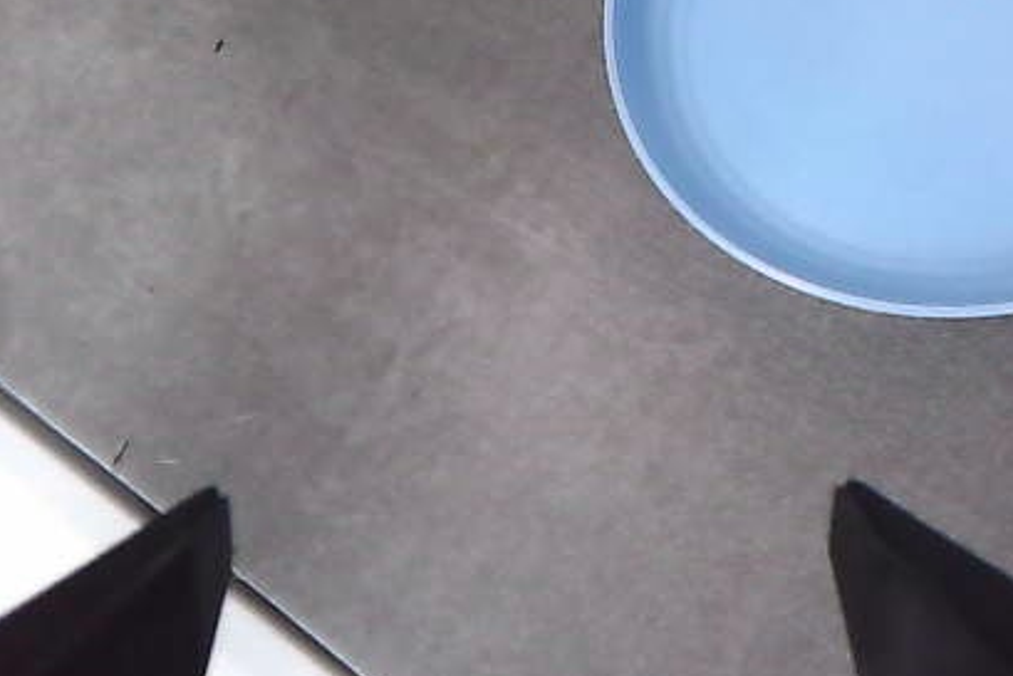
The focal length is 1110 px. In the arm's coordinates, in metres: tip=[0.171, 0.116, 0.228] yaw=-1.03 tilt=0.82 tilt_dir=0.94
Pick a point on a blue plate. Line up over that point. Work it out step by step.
Blue plate: at (952, 8)
Going straight down, the gripper lands at: (820, 627)
Error right in the picture ≈ 0.055 m
Error up in the picture ≈ 0.177 m
Picture right, in the arm's axes = (cos(yaw), sin(yaw)) = (cos(-1.03), sin(-1.03)) = (0.515, -0.857)
Picture up, in the arm's axes = (-sin(yaw), cos(yaw)) = (0.857, 0.515)
Move = error right * picture right + error up * picture up = 0.055 * (0.515, -0.857) + 0.177 * (0.857, 0.515) = (0.180, 0.044) m
Target = tip + move = (0.171, 0.116) + (0.180, 0.044) = (0.351, 0.160) m
Distance to move = sqrt(0.180^2 + 0.044^2) = 0.185 m
Lined up before moving (within 0.02 m)? 0.185 >= 0.02, so no
